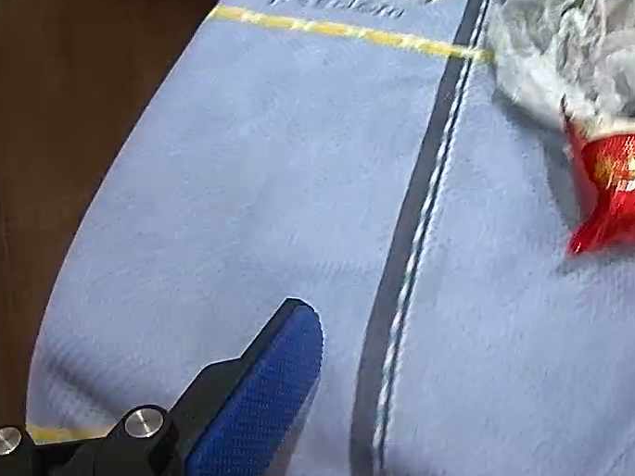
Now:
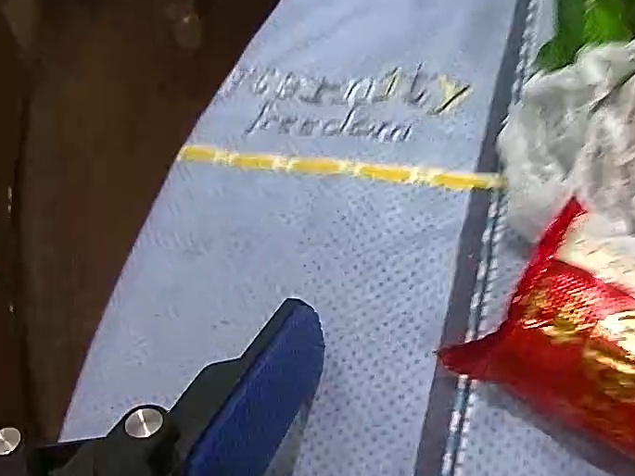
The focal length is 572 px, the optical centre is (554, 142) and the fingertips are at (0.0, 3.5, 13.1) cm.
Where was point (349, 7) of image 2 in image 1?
out of view
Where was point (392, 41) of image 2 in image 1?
out of view
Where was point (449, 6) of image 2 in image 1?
out of view
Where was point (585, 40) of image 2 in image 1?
out of view
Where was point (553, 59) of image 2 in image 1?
out of view
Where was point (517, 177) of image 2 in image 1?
[503, 56]
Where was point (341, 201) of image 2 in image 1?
[349, 52]
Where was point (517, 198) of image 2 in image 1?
[503, 69]
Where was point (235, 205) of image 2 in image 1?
[262, 50]
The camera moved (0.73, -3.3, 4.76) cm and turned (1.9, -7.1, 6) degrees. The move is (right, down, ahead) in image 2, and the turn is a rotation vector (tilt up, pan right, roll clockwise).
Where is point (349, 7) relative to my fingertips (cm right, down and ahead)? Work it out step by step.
In image 1: out of view, so can't triangulate
Depth by eye ≈ 20.1 cm
Right of the camera ≈ -7.7 cm
Down from the camera ≈ -5.1 cm
From the fingertips = (right, down, depth) − fingertips = (-7.7, -5.1, 20.1) − (0.0, 3.5, 13.1) = (-7.7, -8.6, 7.0) cm
Between the fingers? no
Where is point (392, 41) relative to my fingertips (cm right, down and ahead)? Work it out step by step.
In image 1: out of view, so can't triangulate
Depth by eye ≈ 18.7 cm
Right of the camera ≈ -5.5 cm
Down from the camera ≈ -3.4 cm
From the fingertips = (right, down, depth) − fingertips = (-5.5, -3.4, 18.7) − (0.0, 3.5, 13.1) = (-5.5, -6.9, 5.6) cm
Between the fingers? no
